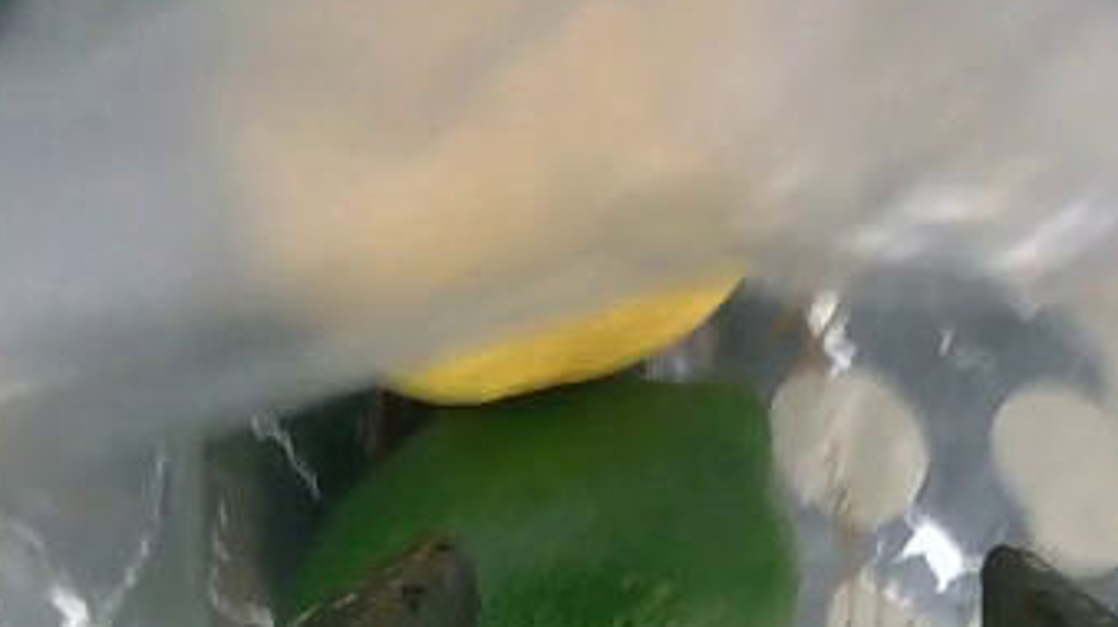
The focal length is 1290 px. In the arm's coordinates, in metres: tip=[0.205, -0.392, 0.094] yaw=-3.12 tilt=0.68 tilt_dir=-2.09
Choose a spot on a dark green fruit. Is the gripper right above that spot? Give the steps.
Dark green fruit: pixel (565, 595)
Spot straight below the gripper: (610, 432)
Error right in the picture: about -0.011 m
Error up in the picture: about -0.018 m
Picture right, in the arm's axes = (cos(yaw), sin(yaw)) = (cos(-3.12), sin(-3.12)) = (-1.000, -0.022)
Picture up, in the arm's axes = (-sin(yaw), cos(yaw)) = (0.022, -1.000)
Move = error right * picture right + error up * picture up = -0.011 * (-1.000, -0.022) + (-0.018) * (0.022, -1.000) = (0.011, 0.018) m
Target = tip + move = (0.205, -0.392) + (0.011, 0.018) = (0.216, -0.374) m
Length of the move = sqrt(0.011^2 + 0.018^2) = 0.021 m
Lined up (within 0.02 m)? 0.021 >= 0.02, so no
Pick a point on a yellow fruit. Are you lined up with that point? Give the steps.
Yellow fruit: pixel (516, 84)
Spot straight below the gripper: (610, 432)
Error right in the picture: about -0.005 m
Error up in the picture: about 0.049 m
Picture right, in the arm's axes = (cos(yaw), sin(yaw)) = (cos(-3.12), sin(-3.12)) = (-1.000, -0.022)
Picture up, in the arm's axes = (-sin(yaw), cos(yaw)) = (0.022, -1.000)
Move = error right * picture right + error up * picture up = -0.005 * (-1.000, -0.022) + 0.049 * (0.022, -1.000) = (0.006, -0.049) m
Target = tip + move = (0.205, -0.392) + (0.006, -0.049) = (0.211, -0.441) m
Length of the move = sqrt(0.006^2 + (-0.049)^2) = 0.049 m
Lined up (within 0.02 m)? 0.049 >= 0.02, so no
